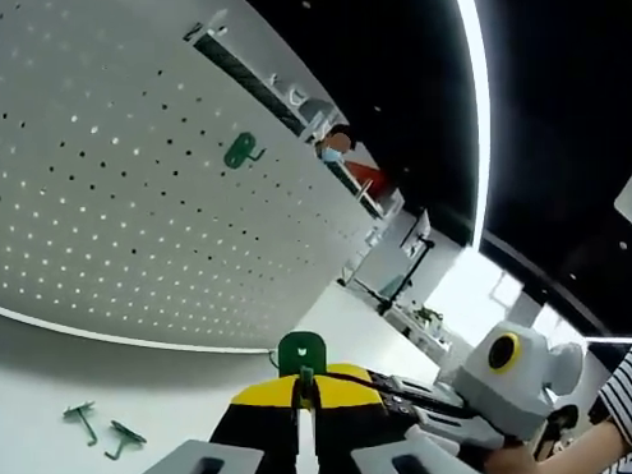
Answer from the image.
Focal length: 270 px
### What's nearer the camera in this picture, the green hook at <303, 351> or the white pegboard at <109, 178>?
The green hook

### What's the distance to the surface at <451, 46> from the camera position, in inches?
66.7in

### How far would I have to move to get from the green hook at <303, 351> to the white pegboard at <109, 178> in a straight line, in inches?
9.4in

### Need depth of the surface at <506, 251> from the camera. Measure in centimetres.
405.1cm

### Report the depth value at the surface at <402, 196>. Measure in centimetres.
521.6cm

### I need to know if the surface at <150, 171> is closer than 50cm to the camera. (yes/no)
Yes

